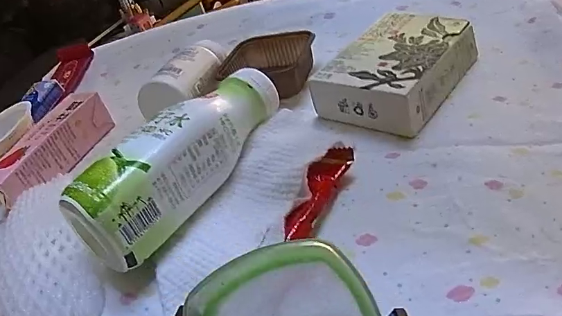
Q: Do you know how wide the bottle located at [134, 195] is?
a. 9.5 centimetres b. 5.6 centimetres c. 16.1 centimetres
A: b
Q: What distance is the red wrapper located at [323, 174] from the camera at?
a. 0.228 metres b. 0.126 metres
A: a
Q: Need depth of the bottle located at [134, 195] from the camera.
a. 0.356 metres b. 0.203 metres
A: b
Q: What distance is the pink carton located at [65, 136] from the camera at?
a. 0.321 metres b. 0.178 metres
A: a
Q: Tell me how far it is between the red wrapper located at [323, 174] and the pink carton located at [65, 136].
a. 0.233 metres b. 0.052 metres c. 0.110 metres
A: a
